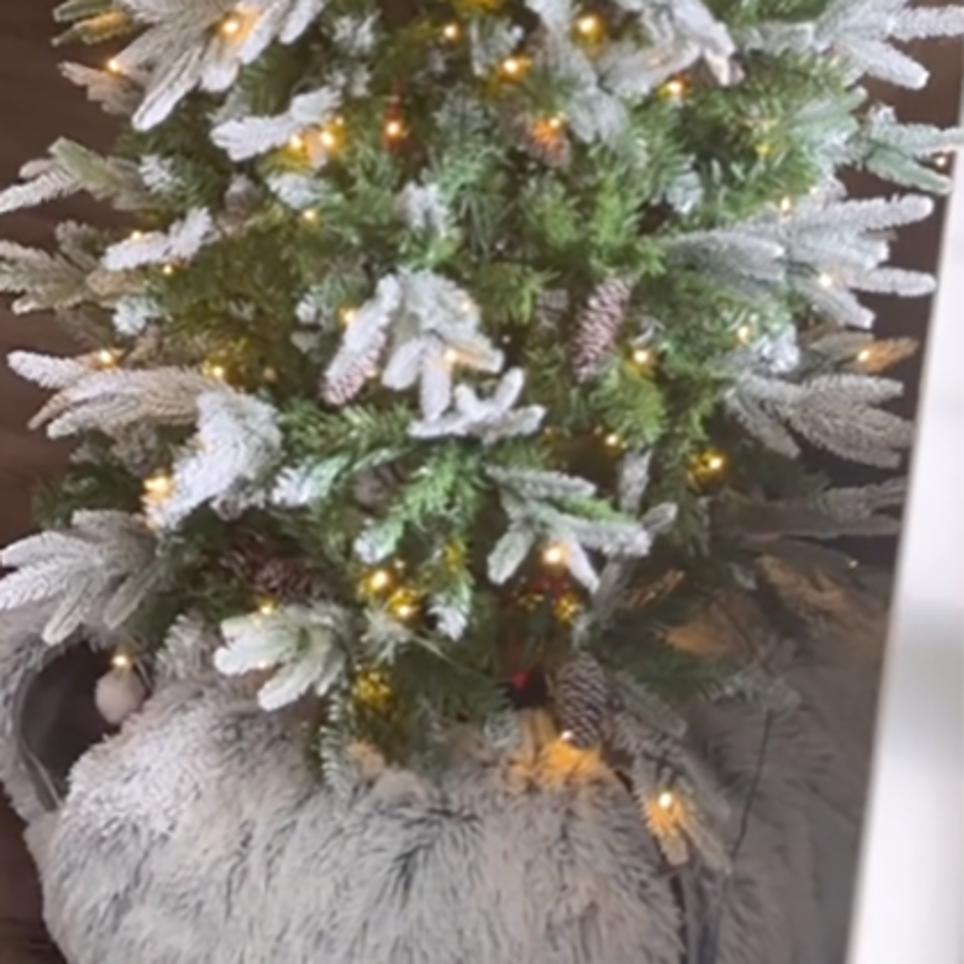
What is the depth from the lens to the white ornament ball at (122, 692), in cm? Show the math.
Edge pixels: (119, 665), (119, 727)
Real size across the view ≈ 4.8 cm
Size in the image = 727 − 665 = 62 px
Focal length ≈ 2430 px
Distance = focal length × real size ÷ size in the image = 2430 × 4.8 ÷ 62 = 188.1 cm
